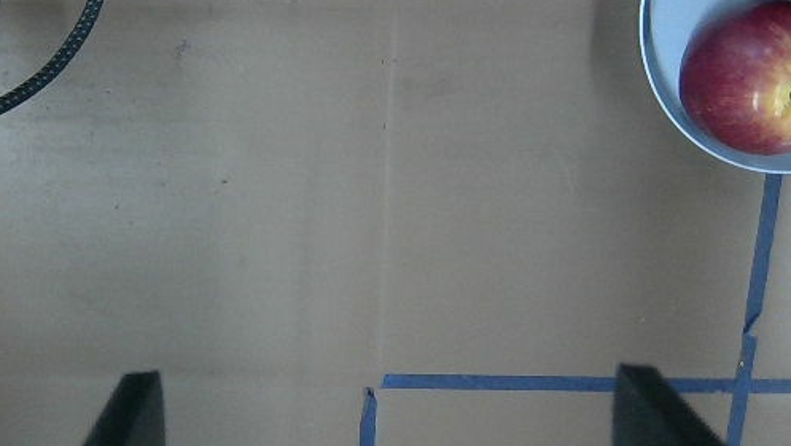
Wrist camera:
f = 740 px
Q1. Left or right of the claw is the apple at pixel <759, 67>? Tell me briefly.
A1. Confirmed: right.

Q2. Up or down relative to the camera picture to get the arm pointing at the apple at pixel <759, 67>? Tell me briefly.
A2. Up, in its own frame.

Q3. how far in front of the tool tip is the apple at pixel <759, 67>, along the approach
Tell me briefly.
A3. Close to 8 inches.

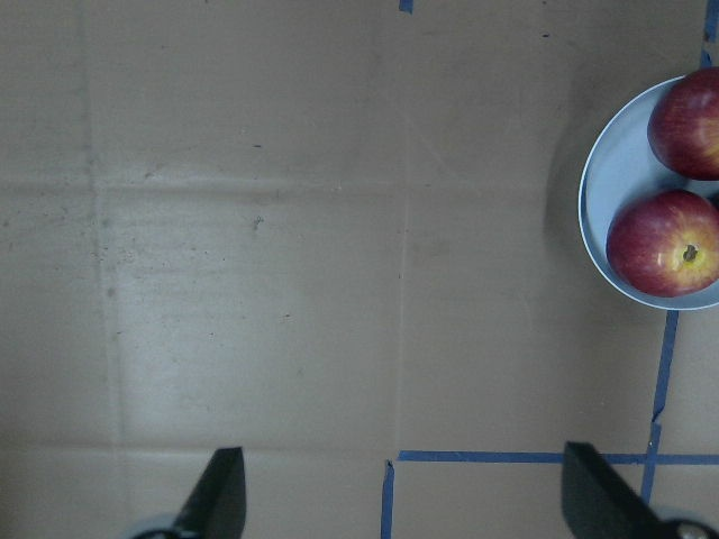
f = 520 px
Q4. Left or right of the claw is the apple at pixel <663, 240>? Tell me briefly.
A4. Confirmed: right.

Q5. Up or down relative to the camera picture to get the arm pointing at the apple at pixel <663, 240>? Tell me briefly.
A5. Up, in its own frame.

Q6. how far in front of the tool tip is the apple at pixel <663, 240>, along the approach
Tell me briefly.
A6. Close to 8 inches.

